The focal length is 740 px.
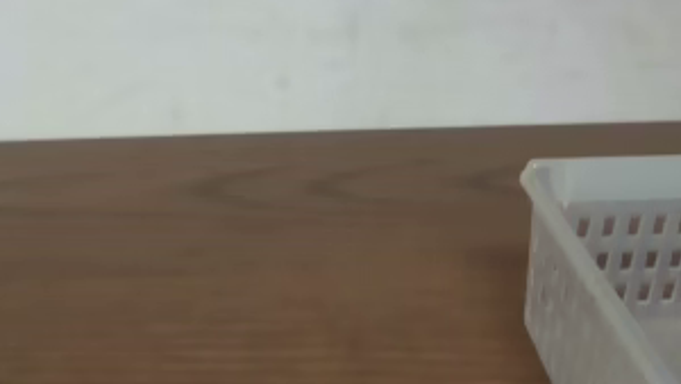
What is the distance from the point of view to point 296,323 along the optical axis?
1.299ft

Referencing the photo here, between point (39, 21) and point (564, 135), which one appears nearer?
point (39, 21)

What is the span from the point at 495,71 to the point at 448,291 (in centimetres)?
25.6

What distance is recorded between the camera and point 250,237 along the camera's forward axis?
47.4 cm

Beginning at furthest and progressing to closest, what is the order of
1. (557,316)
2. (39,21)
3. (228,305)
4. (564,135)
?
(564,135)
(39,21)
(228,305)
(557,316)

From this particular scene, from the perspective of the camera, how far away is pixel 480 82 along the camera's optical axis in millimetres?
620

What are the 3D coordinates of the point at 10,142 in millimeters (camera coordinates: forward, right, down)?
(609, -275, -41)

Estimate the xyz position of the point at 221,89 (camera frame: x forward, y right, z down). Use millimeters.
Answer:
(606, -97, -82)

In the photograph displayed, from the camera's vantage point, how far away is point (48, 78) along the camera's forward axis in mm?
591

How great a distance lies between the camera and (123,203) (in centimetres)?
51.4

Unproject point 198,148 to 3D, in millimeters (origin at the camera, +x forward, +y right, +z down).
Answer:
(596, -115, -34)

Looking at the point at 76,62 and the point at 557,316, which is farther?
the point at 76,62

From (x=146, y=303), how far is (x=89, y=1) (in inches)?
10.73

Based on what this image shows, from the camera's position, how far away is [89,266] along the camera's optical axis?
44.2 centimetres

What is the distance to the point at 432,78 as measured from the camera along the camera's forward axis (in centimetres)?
61.4

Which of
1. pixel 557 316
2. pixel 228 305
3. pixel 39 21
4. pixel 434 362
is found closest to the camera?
pixel 557 316

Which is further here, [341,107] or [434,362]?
[341,107]

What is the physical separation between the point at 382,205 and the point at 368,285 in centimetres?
9.6

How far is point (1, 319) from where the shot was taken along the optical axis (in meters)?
0.395

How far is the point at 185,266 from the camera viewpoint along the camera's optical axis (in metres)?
0.443

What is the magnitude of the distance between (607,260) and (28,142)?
0.463 metres

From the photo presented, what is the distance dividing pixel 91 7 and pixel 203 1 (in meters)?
0.085

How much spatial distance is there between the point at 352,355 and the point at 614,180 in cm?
15.6
